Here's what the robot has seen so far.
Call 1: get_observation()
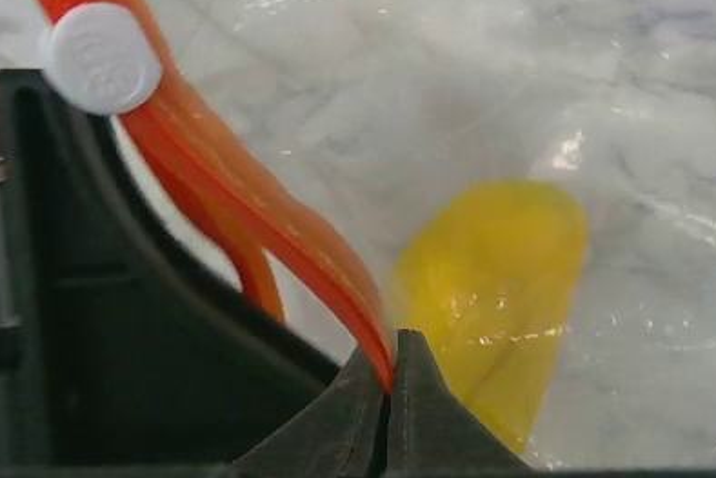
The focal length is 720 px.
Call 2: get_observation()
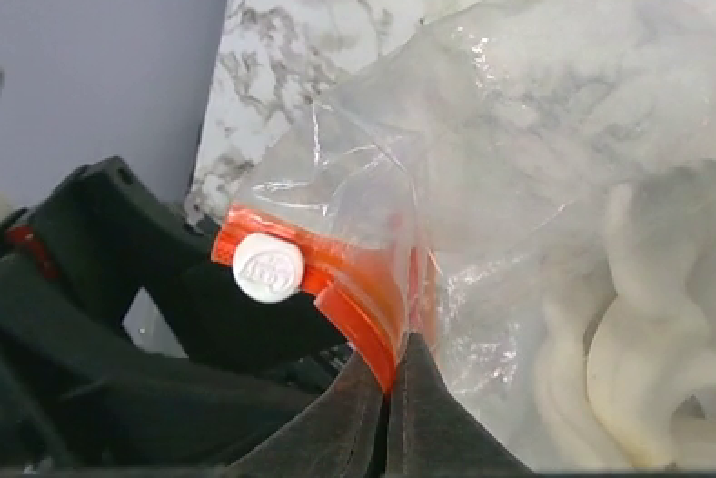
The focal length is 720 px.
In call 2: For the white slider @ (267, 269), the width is 0.015 meters.
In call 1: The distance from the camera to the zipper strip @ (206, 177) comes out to 0.111 meters.
